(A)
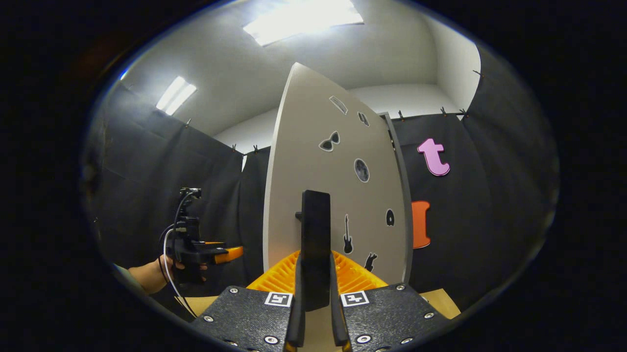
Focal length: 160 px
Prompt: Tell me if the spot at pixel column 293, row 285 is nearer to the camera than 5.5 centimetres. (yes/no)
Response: no

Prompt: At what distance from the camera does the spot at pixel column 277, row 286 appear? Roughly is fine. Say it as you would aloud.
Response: eight centimetres

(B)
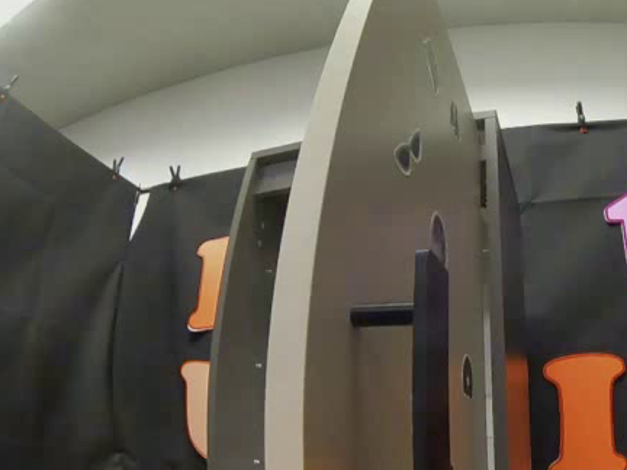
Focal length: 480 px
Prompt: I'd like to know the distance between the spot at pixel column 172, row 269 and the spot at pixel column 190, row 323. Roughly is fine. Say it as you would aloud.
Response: thirteen centimetres

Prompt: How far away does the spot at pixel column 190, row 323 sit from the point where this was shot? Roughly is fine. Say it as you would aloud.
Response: seventy-seven centimetres

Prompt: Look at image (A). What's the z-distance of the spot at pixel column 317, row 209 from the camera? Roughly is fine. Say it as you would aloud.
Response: twelve centimetres

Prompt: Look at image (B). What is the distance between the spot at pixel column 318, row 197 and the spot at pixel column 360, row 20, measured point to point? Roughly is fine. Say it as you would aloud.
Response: ten centimetres

